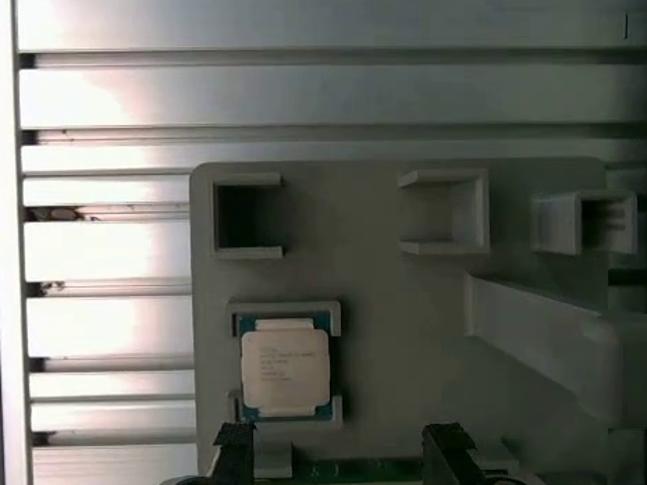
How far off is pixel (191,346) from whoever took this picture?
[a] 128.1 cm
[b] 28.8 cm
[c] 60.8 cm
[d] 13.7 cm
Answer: b
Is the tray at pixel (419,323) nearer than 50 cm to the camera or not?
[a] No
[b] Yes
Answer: b
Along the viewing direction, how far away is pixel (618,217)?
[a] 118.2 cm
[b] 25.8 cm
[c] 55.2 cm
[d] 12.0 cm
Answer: b
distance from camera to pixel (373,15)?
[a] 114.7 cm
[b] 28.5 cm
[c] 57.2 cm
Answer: b
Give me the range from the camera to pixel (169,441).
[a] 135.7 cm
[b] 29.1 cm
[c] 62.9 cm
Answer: b
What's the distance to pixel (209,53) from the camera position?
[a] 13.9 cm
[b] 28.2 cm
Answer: b
